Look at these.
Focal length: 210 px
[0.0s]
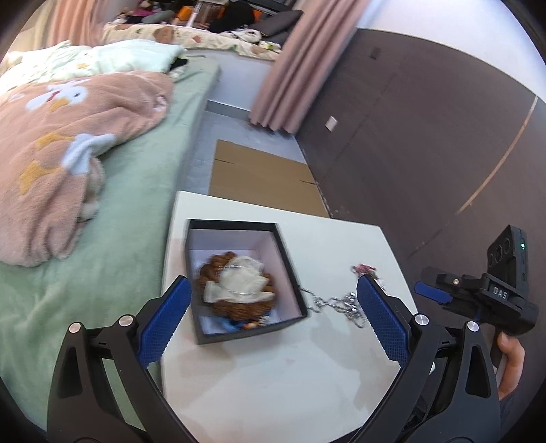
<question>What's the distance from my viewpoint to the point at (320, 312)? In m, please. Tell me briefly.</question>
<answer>Depth: 0.262 meters.</answer>
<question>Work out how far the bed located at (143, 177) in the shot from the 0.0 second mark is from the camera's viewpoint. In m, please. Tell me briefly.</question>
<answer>0.285 meters, roughly.</answer>
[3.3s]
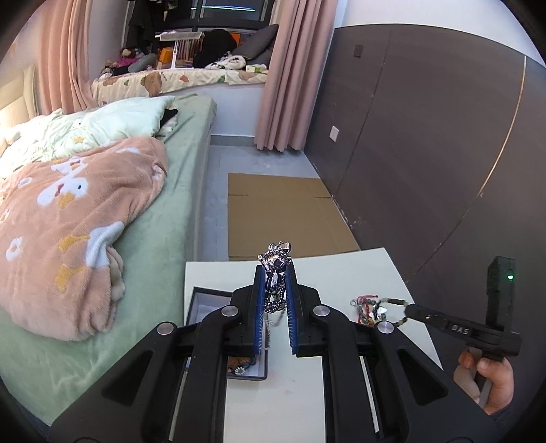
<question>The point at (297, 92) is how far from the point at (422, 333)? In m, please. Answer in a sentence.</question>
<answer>I'd say 1.594 meters.</answer>
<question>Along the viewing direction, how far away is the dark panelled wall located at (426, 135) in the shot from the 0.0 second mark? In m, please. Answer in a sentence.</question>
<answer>I'd say 0.667 meters.</answer>
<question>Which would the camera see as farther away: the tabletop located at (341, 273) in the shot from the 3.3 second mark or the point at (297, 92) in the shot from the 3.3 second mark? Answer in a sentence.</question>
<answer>The point at (297, 92) in the shot from the 3.3 second mark is the farther one.</answer>
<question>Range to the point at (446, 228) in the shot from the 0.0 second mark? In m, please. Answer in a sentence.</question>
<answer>The depth is 0.565 meters.</answer>
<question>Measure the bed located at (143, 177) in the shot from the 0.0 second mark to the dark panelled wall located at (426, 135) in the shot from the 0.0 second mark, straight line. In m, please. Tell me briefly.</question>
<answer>About 0.984 meters, straight-line.</answer>
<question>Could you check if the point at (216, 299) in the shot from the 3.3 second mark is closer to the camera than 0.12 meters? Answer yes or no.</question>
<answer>no</answer>
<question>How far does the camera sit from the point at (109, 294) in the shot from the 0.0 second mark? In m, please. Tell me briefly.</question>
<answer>0.162 meters, roughly.</answer>
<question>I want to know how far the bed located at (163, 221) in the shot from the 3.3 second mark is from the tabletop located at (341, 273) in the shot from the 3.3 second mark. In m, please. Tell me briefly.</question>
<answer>Roughly 0.393 meters in a straight line.</answer>
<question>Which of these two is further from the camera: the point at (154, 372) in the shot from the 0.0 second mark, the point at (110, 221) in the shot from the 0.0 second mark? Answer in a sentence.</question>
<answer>The point at (110, 221) in the shot from the 0.0 second mark is the more distant one.</answer>
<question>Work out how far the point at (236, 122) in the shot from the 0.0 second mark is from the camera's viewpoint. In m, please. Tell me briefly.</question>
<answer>Somewhere near 1.570 meters.</answer>
